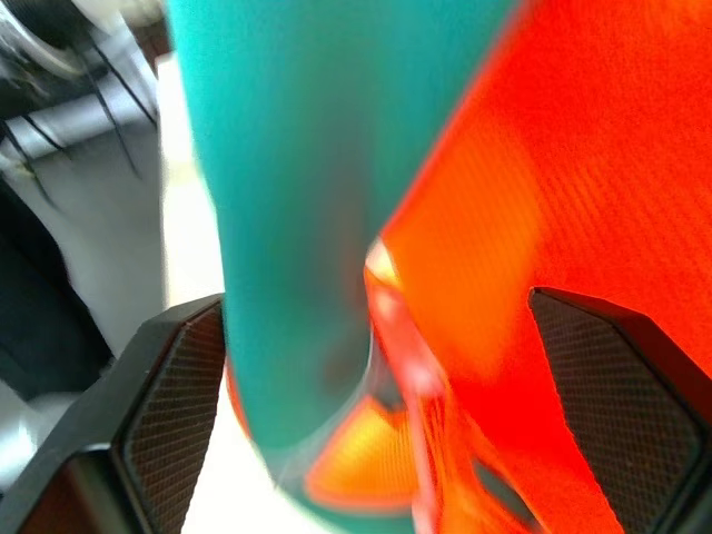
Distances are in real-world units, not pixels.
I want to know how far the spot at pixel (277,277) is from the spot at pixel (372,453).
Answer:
7.9 cm
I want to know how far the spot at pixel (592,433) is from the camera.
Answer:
7.9 cm
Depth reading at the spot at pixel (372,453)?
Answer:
13.7 cm
